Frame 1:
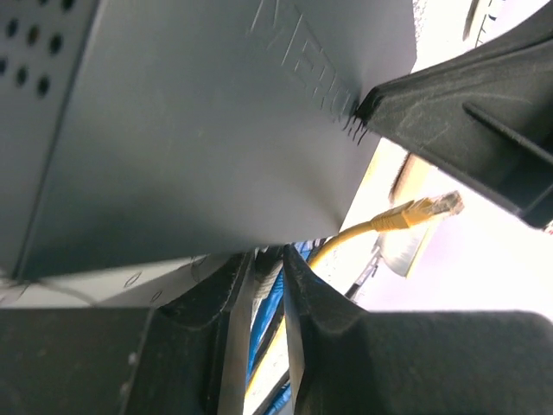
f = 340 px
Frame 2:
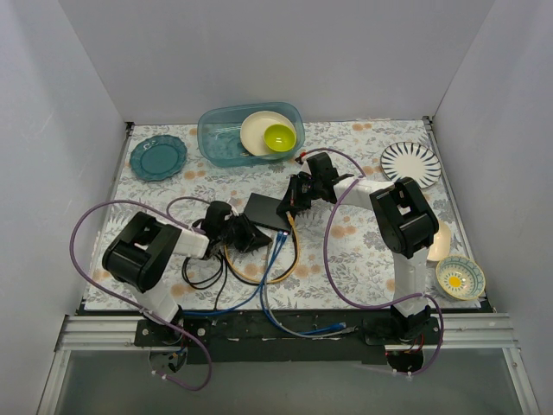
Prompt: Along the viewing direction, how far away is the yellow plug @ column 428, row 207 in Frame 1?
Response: 0.152 m.

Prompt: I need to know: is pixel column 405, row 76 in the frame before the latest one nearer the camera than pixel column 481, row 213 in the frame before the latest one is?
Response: Yes.

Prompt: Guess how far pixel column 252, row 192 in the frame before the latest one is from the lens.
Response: 0.084 m.

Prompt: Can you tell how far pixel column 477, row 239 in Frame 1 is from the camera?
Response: 0.650 m.

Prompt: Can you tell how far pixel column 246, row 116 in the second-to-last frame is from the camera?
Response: 0.068 m.

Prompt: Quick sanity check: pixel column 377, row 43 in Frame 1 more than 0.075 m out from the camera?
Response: Yes.

